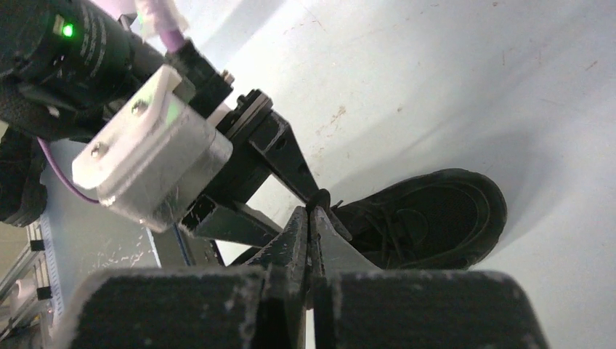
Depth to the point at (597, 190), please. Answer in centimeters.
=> approx. 25.7 cm
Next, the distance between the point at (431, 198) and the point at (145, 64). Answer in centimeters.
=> approx. 22.9 cm
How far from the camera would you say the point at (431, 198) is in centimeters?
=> approx. 26.2 cm
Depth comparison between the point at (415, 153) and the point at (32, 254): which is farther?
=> the point at (32, 254)
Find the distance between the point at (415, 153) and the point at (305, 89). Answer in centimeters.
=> approx. 17.0 cm
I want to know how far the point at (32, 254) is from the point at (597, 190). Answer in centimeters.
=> approx. 106.0 cm
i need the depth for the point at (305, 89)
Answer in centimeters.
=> approx. 41.7 cm
